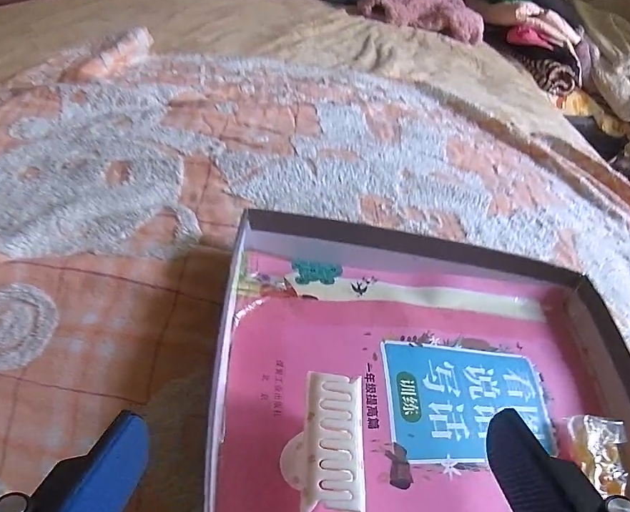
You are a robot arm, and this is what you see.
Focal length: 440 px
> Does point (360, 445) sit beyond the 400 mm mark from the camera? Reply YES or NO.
NO
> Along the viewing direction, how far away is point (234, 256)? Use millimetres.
Approximately 268 mm.
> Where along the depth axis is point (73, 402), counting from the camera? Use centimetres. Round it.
It's roughly 20 cm from the lens.
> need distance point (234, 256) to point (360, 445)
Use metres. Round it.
They're about 0.14 m apart.
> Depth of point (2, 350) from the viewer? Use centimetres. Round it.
21 cm.
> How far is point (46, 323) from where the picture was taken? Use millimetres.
Roughly 233 mm from the viewpoint.
